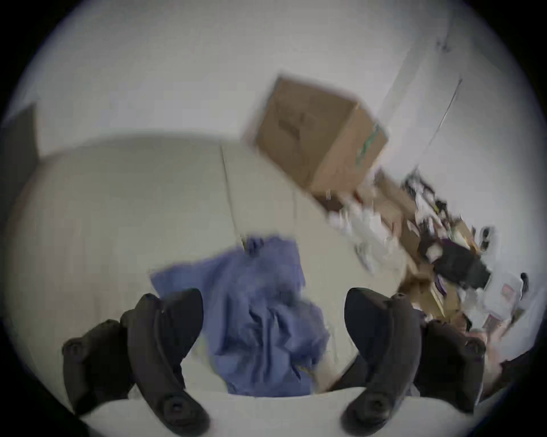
- How distant is the point at column 222, row 123 from the point at column 331, row 318 in centimeters?
- 109.5 cm
- camera distance: the point at column 234, row 247 less than the point at column 222, row 123? True or false?
- true
- What's the distance from my viewpoint to the point at column 344, row 193 in centimeters?
- 100.7 cm
- I'd like the distance from the camera to the point at column 239, row 171. In centimeters, please.
- 69.0 cm
- Length of the straight line joining the point at column 314, row 192 and the point at column 239, row 171 in centimeters?
- 39.4 cm
- What distance is there between the point at column 344, row 193 and the point at column 234, row 247 in centimeters?
- 86.9 cm
- Pick the farther one: the point at column 149, row 163 or the point at column 314, row 192.
- the point at column 314, row 192
- Camera distance of the point at column 331, row 318 in centimeters?
- 34.8 cm
